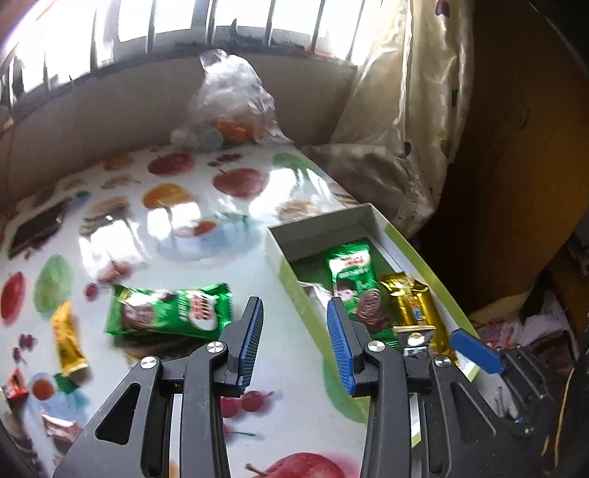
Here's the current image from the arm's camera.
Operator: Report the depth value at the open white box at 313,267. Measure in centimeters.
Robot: Approximately 24.1 centimeters.
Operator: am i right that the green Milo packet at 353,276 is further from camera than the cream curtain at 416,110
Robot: No.
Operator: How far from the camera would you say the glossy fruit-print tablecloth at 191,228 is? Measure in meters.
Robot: Approximately 0.257 meters.
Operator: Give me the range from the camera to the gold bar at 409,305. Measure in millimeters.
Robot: Approximately 201 millimeters.
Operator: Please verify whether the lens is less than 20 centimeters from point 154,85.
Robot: No.
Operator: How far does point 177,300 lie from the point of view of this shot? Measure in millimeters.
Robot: Approximately 178 millimeters.
